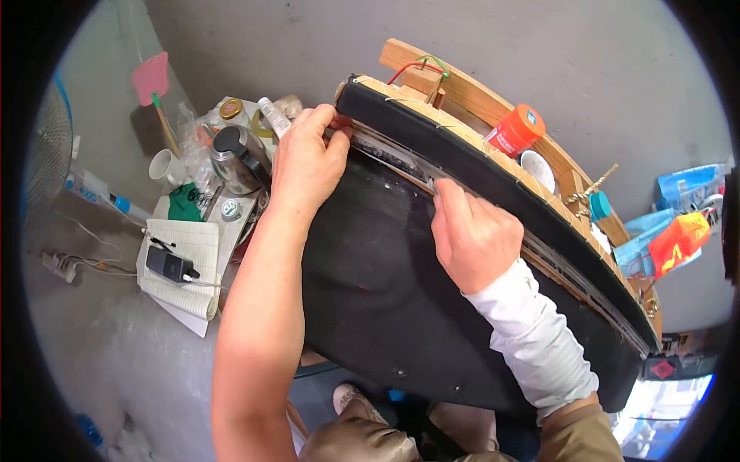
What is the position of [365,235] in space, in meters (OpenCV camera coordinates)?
(-0.017, 0.008, 0.249)

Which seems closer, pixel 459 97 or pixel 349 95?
pixel 349 95

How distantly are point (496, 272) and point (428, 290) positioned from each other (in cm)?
8.0

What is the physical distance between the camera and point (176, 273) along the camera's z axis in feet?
1.127

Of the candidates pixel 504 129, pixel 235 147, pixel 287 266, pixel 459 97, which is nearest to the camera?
pixel 287 266

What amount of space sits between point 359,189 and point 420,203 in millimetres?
71

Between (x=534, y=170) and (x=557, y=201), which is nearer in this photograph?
(x=557, y=201)

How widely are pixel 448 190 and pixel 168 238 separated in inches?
23.45

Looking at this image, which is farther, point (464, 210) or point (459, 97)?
point (459, 97)

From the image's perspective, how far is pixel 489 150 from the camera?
20.6 cm

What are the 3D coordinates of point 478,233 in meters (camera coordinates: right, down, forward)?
(0.079, 0.005, 0.183)

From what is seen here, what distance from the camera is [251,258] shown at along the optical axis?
17.6 centimetres

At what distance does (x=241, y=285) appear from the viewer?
16.7 cm

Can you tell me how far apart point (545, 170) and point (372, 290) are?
0.304m

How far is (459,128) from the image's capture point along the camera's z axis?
0.678 ft

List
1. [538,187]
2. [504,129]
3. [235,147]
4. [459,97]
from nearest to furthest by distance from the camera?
[538,187] → [504,129] → [459,97] → [235,147]

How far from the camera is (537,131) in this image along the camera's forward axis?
21.9 cm

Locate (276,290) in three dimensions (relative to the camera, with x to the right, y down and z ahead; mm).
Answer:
(-85, 51, 173)

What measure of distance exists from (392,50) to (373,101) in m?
0.156

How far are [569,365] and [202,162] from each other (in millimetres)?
747

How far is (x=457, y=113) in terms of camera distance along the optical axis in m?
0.336

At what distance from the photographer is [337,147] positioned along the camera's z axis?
8.83 inches

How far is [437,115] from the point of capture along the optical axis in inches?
8.02
